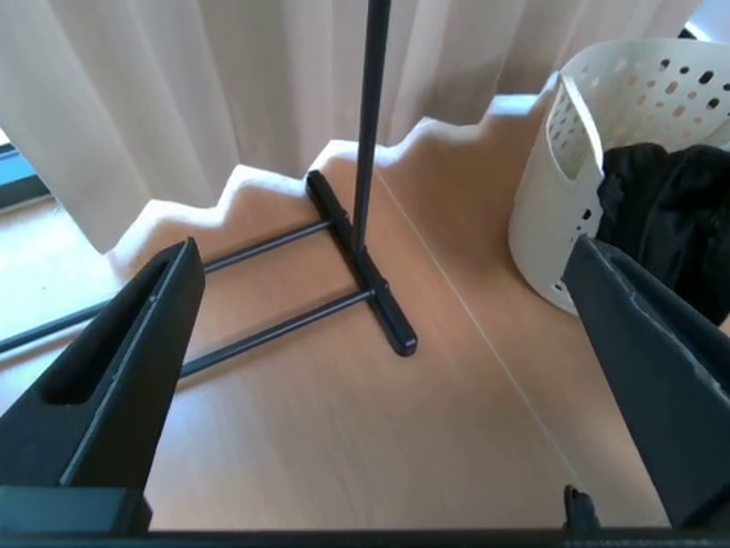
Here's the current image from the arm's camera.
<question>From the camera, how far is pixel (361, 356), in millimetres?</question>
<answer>Somewhere near 864 millimetres.</answer>
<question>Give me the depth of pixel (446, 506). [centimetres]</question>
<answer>It's 75.1 centimetres away.</answer>
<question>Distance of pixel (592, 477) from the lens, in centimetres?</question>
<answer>78.3 centimetres from the camera.</answer>
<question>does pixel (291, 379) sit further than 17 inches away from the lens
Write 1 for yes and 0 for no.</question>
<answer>1</answer>
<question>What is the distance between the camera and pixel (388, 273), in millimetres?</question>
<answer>It's 950 millimetres away.</answer>
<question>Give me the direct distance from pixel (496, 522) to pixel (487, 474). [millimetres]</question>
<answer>About 71 millimetres, straight-line.</answer>
